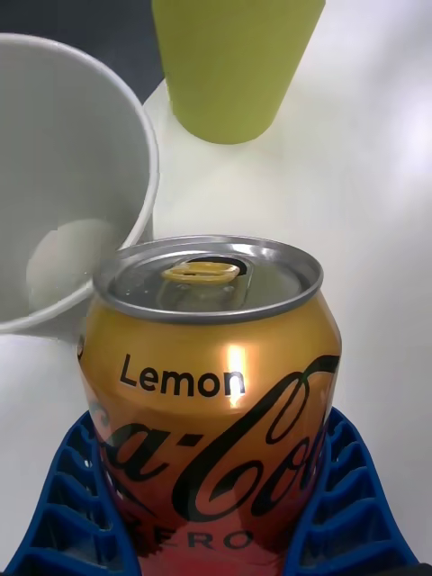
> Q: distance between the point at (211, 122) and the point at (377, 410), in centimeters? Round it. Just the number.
41
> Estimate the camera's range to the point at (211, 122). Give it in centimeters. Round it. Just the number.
45
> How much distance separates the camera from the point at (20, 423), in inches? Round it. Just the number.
15
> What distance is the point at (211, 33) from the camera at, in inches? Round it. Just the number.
13
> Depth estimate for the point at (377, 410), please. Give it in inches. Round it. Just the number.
16
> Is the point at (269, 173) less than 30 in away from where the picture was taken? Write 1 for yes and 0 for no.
1
